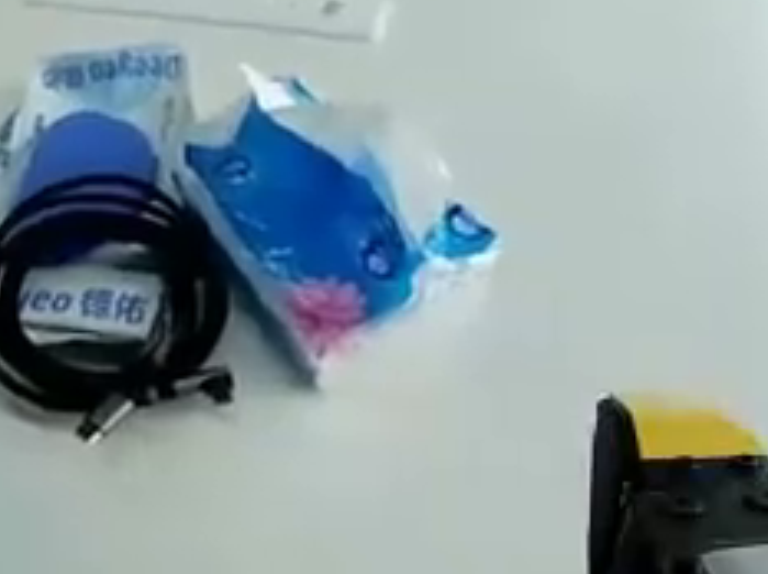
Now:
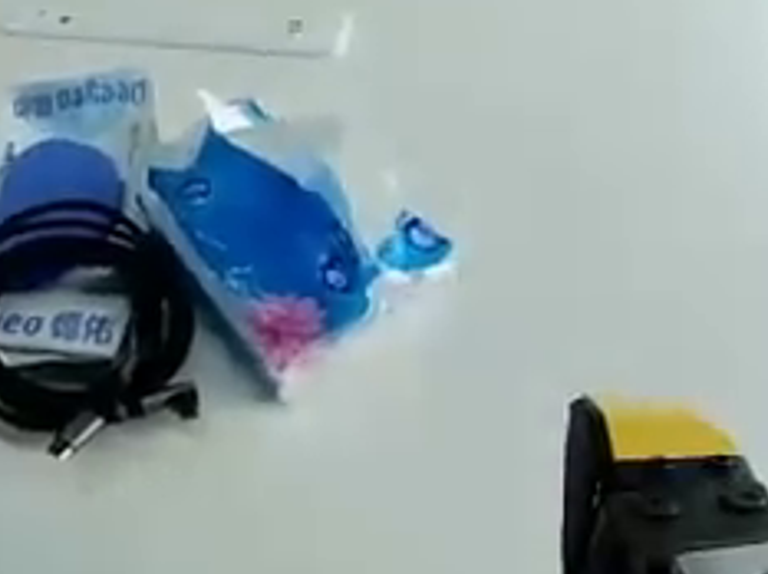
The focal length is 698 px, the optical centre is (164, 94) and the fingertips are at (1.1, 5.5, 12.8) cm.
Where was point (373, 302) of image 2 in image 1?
[416, 289]
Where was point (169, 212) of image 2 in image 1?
[207, 190]
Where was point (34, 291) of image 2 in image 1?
[64, 267]
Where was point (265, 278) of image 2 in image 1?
[305, 261]
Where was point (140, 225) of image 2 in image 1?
[175, 202]
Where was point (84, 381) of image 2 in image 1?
[115, 362]
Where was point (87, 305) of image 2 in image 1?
[118, 283]
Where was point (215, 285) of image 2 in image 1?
[253, 266]
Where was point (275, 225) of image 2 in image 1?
[317, 208]
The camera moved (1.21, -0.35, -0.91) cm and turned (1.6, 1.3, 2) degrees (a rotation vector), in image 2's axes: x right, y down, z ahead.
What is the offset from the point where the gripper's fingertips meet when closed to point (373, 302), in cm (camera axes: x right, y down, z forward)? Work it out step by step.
Same point in image 1: (416, 289)
Lens distortion: too large to triangulate
Depth by eye ≈ 27.7 cm
Right of the camera ≈ 8.8 cm
Down from the camera ≈ 8.8 cm
Offset = (right, down, depth) − fingertips = (8.8, 8.8, 27.7) − (1.1, 5.5, 12.8) = (7.7, 3.3, 14.9) cm
Between the fingers? no
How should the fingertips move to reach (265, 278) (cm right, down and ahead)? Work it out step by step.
Same point in image 1: (305, 261)
Lens distortion: small
With the camera's turn undone = (305, 261) rotated by (-1.6, -1.3, -2) degrees = (296, 276)
Disparity in x = 296 − 265 = 31 px
Pixels from centre = 296 − 164 = 132 px
Depth = (focal length × move right − pixels from centre × move ahead) ÷ disparity = (698 × 1.21 − 132 × (-0.91)) ÷ 31 = (844.58 − (-120.12)) ÷ 31 = 964.7 ÷ 31 = 31.1 cm
Right of the camera ≈ 4.6 cm
Down from the camera ≈ 8.5 cm
Offset = (right, down, depth) − fingertips = (4.6, 8.5, 31.1) − (1.1, 5.5, 12.8) = (3.5, 3.0, 18.3) cm
Between the fingers? no
